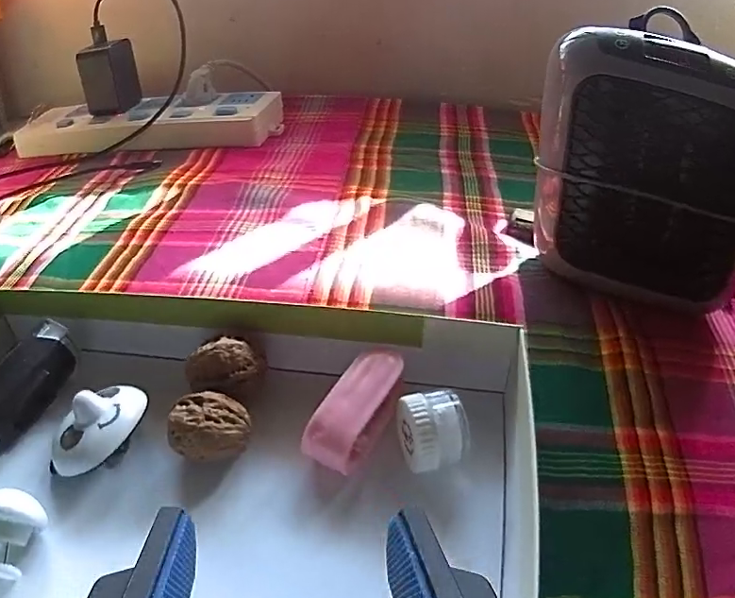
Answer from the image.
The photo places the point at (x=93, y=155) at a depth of 45 cm.
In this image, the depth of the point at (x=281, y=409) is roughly 22 cm.
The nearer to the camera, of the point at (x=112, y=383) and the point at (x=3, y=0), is the point at (x=112, y=383).
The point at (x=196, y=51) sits 54 cm from the camera.
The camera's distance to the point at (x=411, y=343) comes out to 22 cm.
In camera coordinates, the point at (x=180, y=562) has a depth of 10 cm.
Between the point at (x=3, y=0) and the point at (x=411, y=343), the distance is 63 cm.
